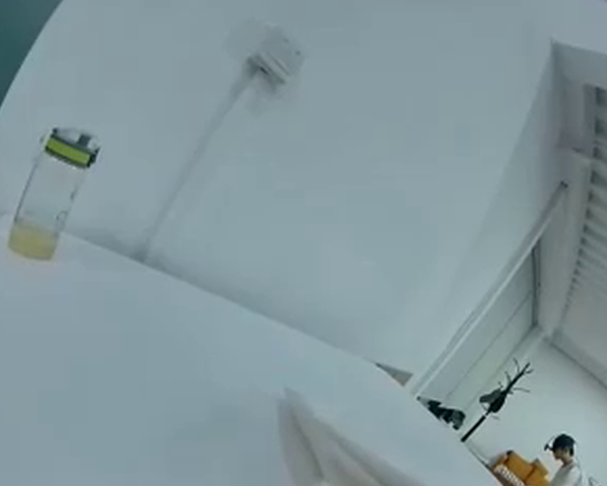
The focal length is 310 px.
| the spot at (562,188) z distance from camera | 1.9 m. |
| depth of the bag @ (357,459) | 0.3 m. |
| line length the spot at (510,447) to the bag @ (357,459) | 5.7 m. |
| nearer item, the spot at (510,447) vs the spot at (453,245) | The spot at (453,245). |
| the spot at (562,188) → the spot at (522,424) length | 4.2 m. |
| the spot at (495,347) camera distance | 3.5 m. |
